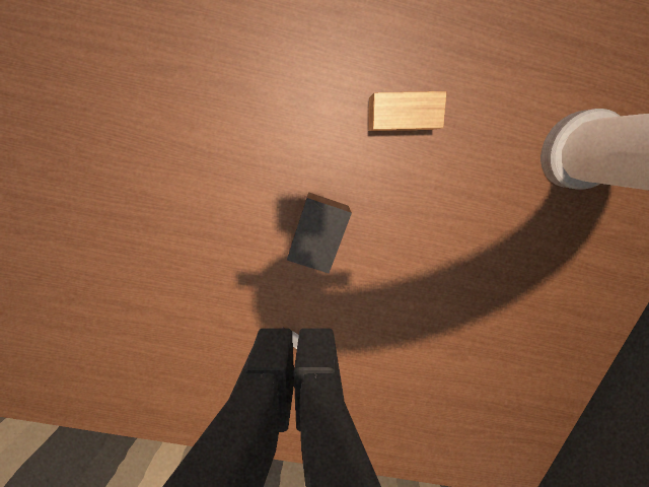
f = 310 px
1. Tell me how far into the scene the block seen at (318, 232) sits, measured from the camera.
The block seen at (318, 232) sits about 35.5 centimeters away.
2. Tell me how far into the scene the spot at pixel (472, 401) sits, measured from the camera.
The spot at pixel (472, 401) sits about 48.8 centimeters away.
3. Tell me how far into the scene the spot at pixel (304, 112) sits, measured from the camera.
The spot at pixel (304, 112) sits about 35.8 centimeters away.
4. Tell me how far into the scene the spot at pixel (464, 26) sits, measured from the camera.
The spot at pixel (464, 26) sits about 33.5 centimeters away.
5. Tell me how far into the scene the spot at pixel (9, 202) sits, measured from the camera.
The spot at pixel (9, 202) sits about 38.5 centimeters away.
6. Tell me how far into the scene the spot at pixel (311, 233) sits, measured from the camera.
The spot at pixel (311, 233) sits about 35.5 centimeters away.
